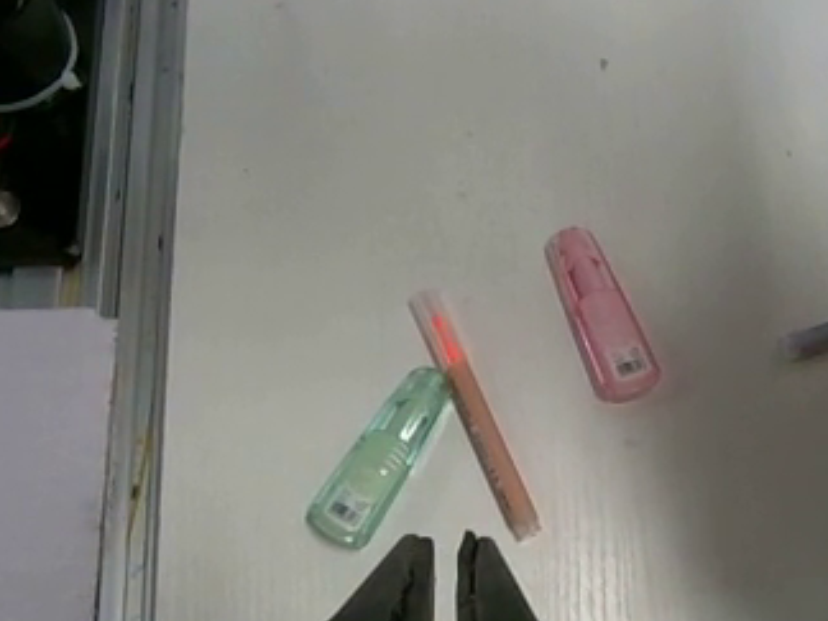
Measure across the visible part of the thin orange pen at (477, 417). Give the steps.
Real size ≈ 12.1 cm
Endpoints: (422, 291), (528, 535)
Apparent size = √((528 − 422)² + (535 − 291)²) = 266 px
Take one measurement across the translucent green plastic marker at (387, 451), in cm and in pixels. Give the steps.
Real size ≈ 8.6 cm
Endpoints: (330, 537), (439, 374)
Apparent size = √((439 − 330)² + (537 − 374)²) = 196 px
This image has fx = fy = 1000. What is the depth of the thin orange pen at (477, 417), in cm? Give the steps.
Distance = focal length × real size ÷ apparent size = 1000 × 12.1 ÷ 266 = 45.5 cm
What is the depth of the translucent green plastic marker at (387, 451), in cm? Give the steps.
Distance = focal length × real size ÷ apparent size = 1000 × 8.6 ÷ 196 = 43.9 cm
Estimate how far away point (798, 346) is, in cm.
45.3
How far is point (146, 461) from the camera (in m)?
0.427
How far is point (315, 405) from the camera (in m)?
0.438
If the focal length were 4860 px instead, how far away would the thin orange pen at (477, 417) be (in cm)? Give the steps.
Distance = focal length × real size ÷ apparent size = 4860 × 12.1 ÷ 266 = 221.1 cm
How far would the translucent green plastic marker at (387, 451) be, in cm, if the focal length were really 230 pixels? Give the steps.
Distance = focal length × real size ÷ apparent size = 230 × 8.6 ÷ 196 = 10.1 cm
